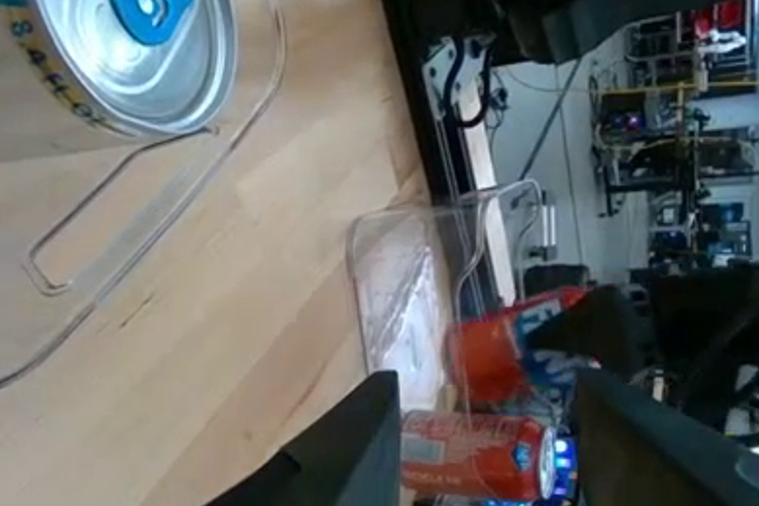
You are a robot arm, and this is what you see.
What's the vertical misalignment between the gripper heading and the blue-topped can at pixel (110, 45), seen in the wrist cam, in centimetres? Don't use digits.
Up six centimetres.
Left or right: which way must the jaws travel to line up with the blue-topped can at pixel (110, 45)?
Left.
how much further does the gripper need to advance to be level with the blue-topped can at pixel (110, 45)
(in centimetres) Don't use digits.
Four centimetres.
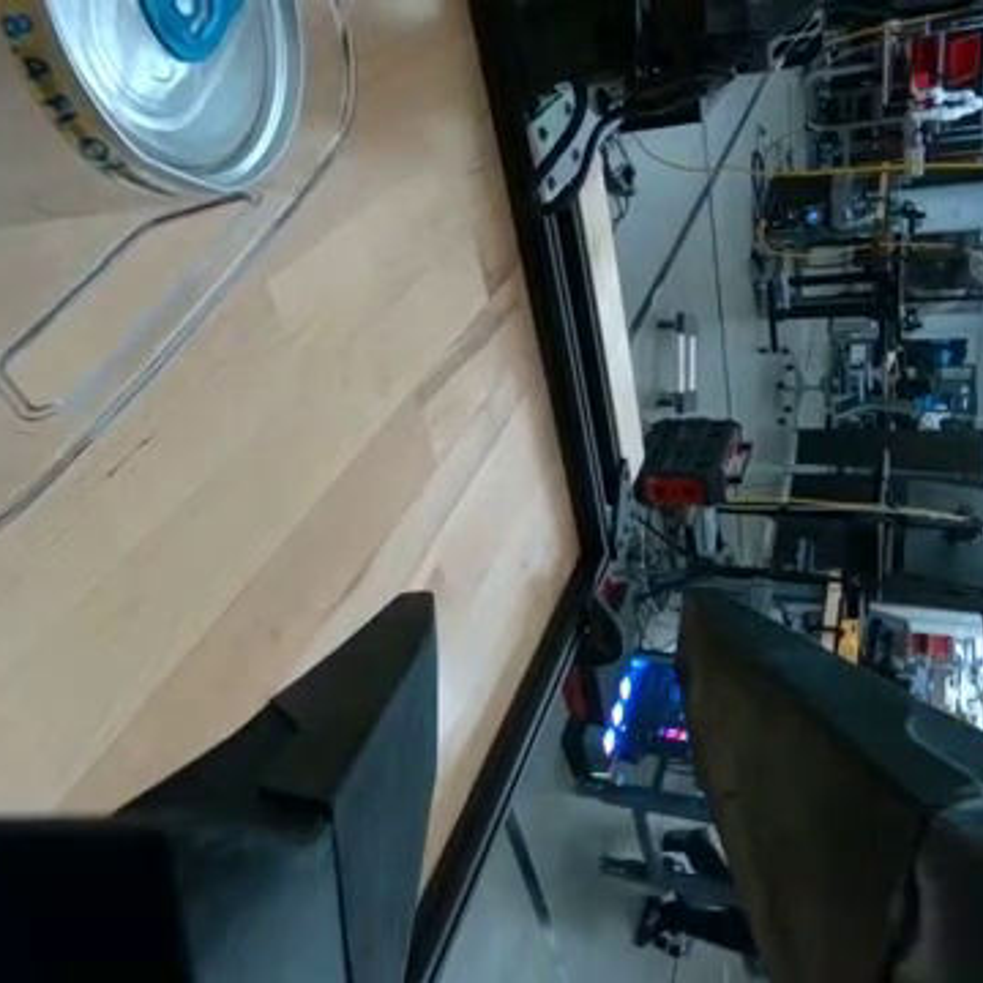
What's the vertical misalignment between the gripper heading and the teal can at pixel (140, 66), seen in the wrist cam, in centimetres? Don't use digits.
Up seven centimetres.
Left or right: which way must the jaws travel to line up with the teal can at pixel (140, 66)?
Left.
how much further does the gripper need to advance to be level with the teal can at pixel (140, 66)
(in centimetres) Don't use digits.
Four centimetres.
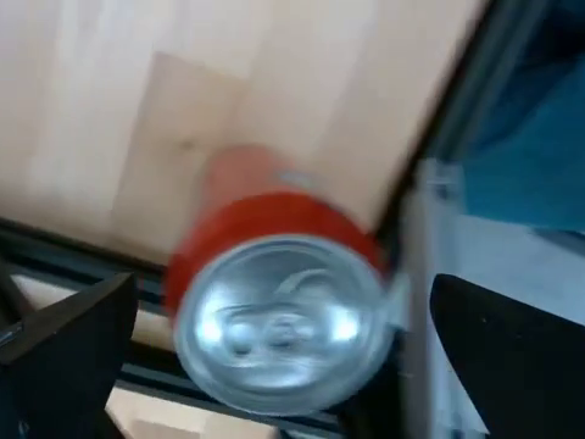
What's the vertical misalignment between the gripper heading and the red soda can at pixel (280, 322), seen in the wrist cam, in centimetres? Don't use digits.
Down one centimetre.
